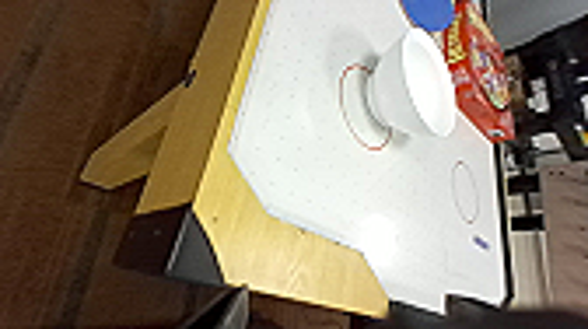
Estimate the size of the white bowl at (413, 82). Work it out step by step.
Physical size ≈ 13.7 cm
Edges: (413, 29), (413, 131)
Size in the image = 131 - 29 = 102 px
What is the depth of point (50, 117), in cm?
83.6
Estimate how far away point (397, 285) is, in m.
0.431
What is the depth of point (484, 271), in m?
0.649
